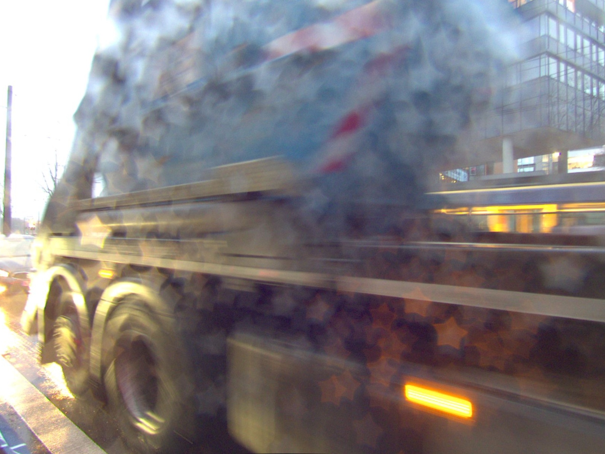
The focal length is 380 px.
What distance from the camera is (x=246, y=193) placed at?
1988 mm

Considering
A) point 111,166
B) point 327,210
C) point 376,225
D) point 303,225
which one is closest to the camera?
point 303,225

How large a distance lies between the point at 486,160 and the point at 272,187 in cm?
105

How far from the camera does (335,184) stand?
7.84ft

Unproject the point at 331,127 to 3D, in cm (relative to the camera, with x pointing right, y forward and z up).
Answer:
(16, 213, 54)

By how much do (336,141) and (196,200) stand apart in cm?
90

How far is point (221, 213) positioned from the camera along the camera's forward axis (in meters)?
1.84

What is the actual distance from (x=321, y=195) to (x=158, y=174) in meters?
1.32

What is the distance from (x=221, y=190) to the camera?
1845 millimetres

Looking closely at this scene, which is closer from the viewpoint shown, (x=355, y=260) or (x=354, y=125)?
(x=354, y=125)

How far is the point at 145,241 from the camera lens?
2748 mm

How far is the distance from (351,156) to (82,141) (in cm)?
252

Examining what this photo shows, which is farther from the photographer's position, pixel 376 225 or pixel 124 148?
pixel 124 148

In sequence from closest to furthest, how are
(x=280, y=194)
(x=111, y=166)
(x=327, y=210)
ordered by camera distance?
(x=280, y=194), (x=327, y=210), (x=111, y=166)

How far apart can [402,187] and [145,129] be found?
2.19m

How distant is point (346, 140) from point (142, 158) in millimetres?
1736

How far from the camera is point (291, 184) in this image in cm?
226

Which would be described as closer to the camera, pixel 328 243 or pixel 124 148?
pixel 328 243

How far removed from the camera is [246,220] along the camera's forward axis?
1.77 m

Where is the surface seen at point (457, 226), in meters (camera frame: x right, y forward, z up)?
(0.75, 1.86, 0.00)

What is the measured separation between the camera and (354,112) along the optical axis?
7.00 feet

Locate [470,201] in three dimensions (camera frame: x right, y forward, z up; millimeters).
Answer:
(758, 1738, 112)

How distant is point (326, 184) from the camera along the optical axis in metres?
2.28
